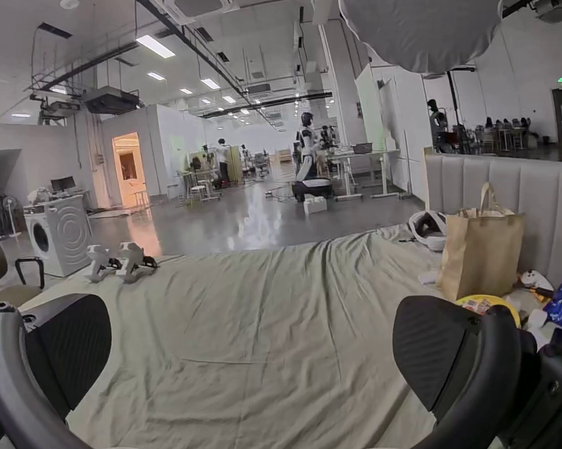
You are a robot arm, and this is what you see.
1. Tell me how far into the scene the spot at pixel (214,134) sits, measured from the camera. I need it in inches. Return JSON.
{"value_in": 288.9}
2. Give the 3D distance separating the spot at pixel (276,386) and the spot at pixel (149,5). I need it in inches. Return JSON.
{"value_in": 180.6}
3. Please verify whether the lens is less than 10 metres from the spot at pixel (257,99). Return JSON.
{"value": true}
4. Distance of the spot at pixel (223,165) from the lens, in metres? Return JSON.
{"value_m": 7.061}
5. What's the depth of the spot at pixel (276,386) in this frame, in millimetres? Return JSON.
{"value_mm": 495}
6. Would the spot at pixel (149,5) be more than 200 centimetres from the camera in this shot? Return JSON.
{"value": true}
